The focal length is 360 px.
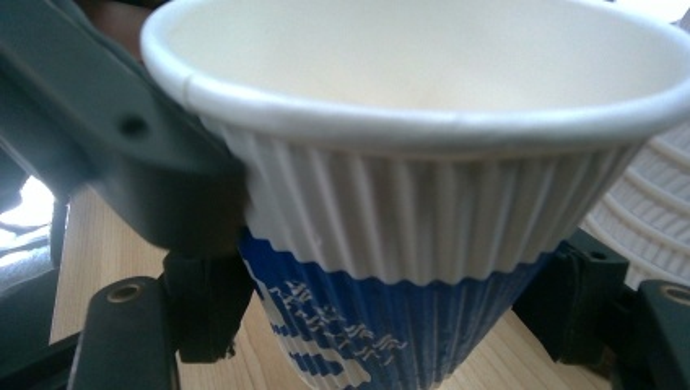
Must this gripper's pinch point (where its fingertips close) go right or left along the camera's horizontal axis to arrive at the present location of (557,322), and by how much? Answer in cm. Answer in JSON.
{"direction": "right", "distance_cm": 3.3}

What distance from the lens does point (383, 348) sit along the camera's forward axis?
60 mm

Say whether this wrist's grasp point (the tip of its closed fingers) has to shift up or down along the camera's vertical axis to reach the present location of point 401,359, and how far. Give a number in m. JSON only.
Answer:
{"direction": "down", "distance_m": 0.023}

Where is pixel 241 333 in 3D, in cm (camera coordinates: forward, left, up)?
(17.5, 5.1, -7.0)

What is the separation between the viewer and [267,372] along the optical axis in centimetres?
16.1

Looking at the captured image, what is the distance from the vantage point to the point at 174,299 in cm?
6.3

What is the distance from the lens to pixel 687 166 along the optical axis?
114 mm

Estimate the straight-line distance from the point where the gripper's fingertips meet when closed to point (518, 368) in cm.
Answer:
11.5

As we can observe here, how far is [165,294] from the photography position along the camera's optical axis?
6.1cm

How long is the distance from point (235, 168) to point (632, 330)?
0.07 meters

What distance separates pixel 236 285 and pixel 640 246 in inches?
5.86

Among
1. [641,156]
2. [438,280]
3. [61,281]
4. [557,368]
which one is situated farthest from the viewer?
[61,281]

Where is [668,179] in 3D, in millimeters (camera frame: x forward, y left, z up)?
(120, -110, 5)

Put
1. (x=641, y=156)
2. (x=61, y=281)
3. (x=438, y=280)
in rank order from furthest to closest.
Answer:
(x=61, y=281)
(x=641, y=156)
(x=438, y=280)

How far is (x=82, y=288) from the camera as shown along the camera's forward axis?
19.8 centimetres

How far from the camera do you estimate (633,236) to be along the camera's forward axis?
13.6 centimetres

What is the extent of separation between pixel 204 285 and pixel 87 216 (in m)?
0.23

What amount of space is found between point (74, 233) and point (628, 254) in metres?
0.30

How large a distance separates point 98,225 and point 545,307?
26.3 cm

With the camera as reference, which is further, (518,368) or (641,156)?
(518,368)

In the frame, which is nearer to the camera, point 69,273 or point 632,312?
point 632,312

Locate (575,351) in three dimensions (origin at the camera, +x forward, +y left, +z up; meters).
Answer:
(0.069, -0.045, -0.031)

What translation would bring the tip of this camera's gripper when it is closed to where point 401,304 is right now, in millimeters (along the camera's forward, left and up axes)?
(-59, 0, -10)

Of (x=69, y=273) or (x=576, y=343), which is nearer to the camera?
(x=576, y=343)

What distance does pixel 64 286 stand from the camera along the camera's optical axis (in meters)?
0.20

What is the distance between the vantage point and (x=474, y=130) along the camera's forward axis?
0.03m
